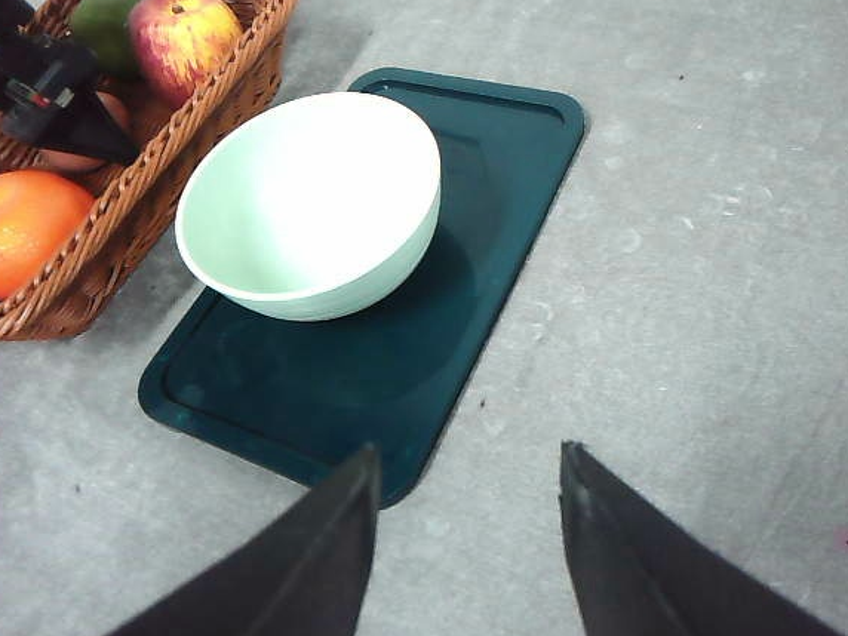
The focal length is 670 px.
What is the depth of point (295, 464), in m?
0.311
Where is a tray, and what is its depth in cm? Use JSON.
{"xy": [291, 396], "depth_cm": 33.5}
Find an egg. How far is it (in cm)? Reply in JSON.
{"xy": [73, 163], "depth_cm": 42.2}
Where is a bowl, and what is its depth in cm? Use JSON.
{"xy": [307, 212], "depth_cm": 37.0}
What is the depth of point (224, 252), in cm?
32.8
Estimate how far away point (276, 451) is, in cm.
31.6
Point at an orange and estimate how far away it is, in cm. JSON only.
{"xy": [30, 208], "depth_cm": 35.1}
